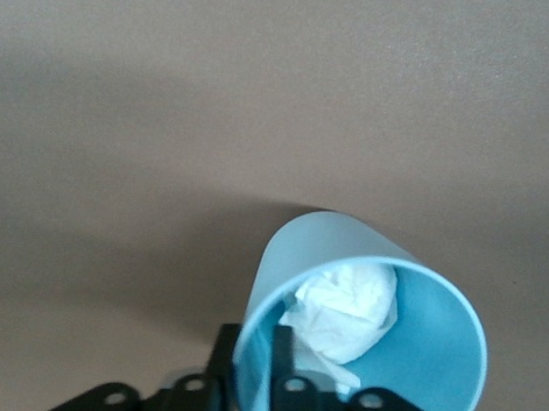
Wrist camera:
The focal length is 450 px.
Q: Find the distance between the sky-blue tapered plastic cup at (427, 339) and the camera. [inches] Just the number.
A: 6.5
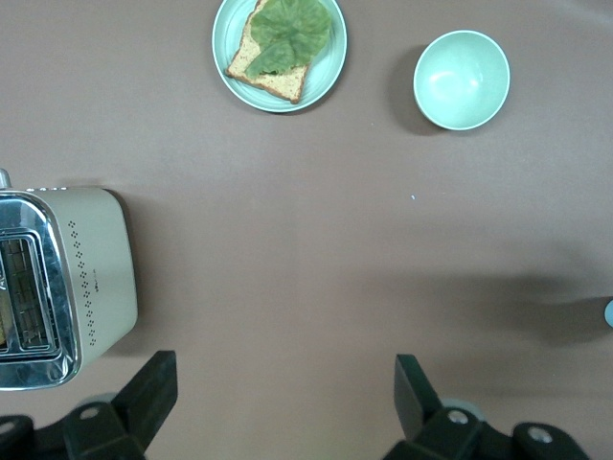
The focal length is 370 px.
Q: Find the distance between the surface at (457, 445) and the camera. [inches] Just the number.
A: 3.7
